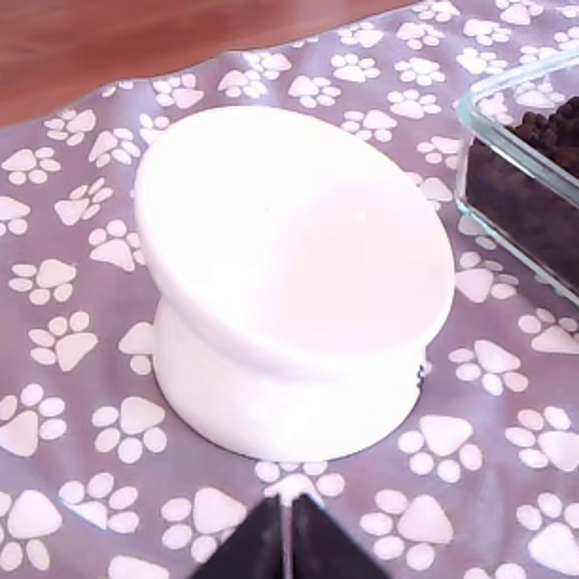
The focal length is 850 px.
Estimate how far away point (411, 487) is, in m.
0.33
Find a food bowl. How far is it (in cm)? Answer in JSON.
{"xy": [282, 277], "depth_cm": 35.5}
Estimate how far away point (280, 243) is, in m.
0.37
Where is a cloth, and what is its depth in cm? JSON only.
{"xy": [29, 209], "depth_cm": 44.1}
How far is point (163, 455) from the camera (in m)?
0.34
